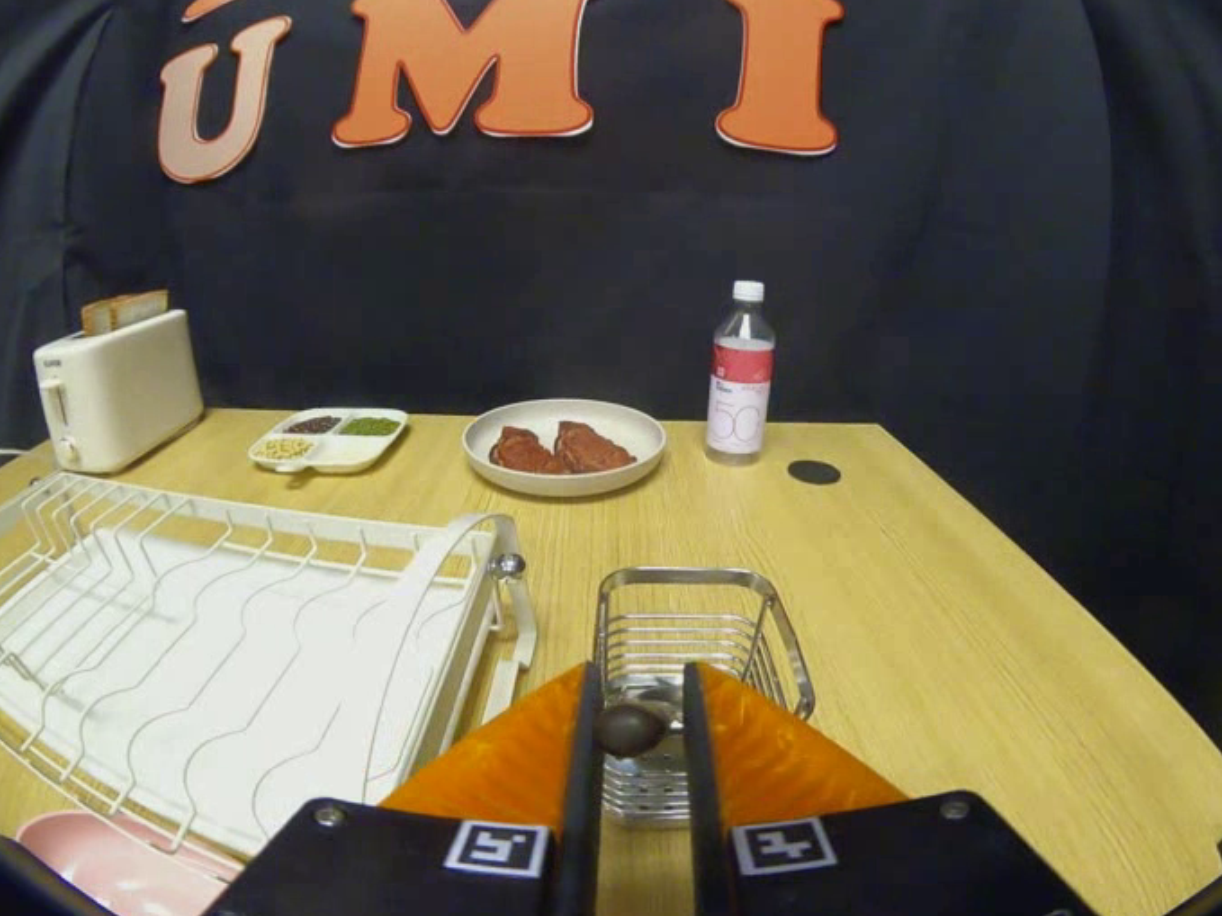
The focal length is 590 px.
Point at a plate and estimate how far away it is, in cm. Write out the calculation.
Pixel: (537, 414)
Opposite edges: (463, 448), (664, 448)
Apparent size = 664 - 463 = 201 px
Actual size ~ 19.1 cm
Depth = focal length * actual size / apparent size = 590 * 19.1 / 201 = 56.1 cm
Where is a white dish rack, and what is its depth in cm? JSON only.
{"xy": [209, 654], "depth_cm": 24.1}
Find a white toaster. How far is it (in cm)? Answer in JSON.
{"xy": [137, 420], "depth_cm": 46.4}
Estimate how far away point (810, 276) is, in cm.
67.1
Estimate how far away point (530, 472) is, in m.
0.490
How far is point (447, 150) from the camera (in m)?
0.620
